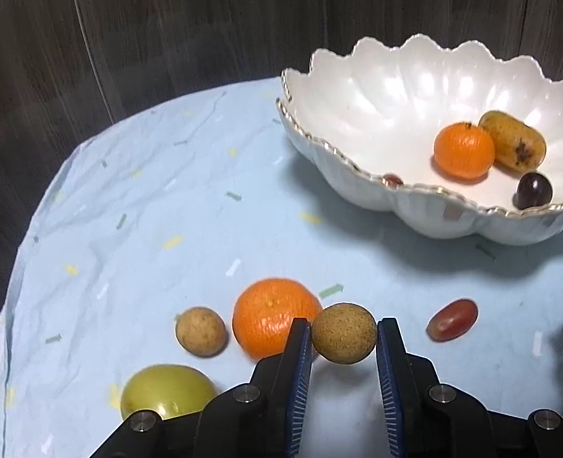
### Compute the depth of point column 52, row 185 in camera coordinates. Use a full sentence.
Point column 52, row 185 sits 324 mm from the camera.

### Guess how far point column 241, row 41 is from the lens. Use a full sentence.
Point column 241, row 41 sits 530 mm from the camera.

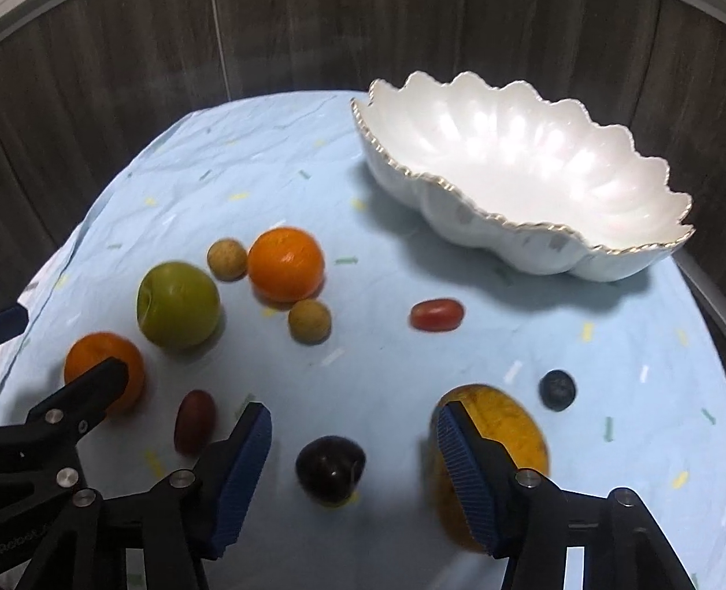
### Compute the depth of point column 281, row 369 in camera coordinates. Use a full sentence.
Point column 281, row 369 sits 177 mm from the camera.

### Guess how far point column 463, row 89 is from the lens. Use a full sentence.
Point column 463, row 89 sits 324 mm from the camera.

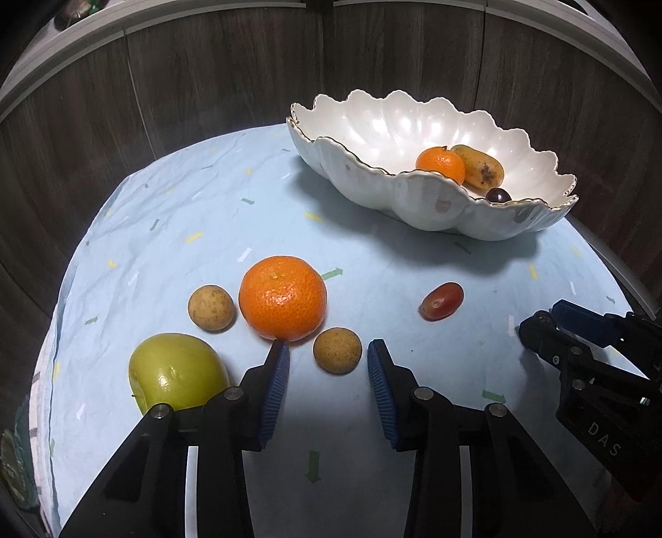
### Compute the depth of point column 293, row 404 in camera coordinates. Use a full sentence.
Point column 293, row 404 sits 110 mm from the camera.

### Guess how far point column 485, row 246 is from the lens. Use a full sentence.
Point column 485, row 246 sits 173 mm from the camera.

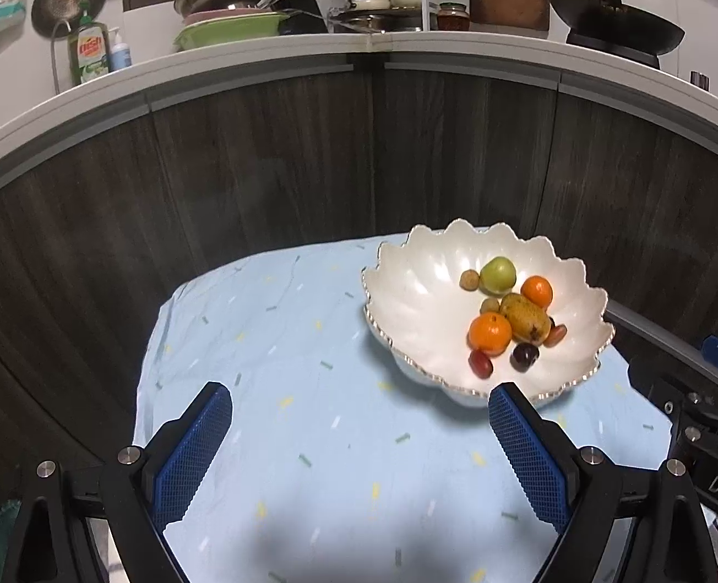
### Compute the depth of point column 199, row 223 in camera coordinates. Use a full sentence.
Point column 199, row 223 sits 501 mm from the camera.

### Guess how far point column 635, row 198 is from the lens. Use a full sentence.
Point column 635, row 198 sits 363 mm from the camera.

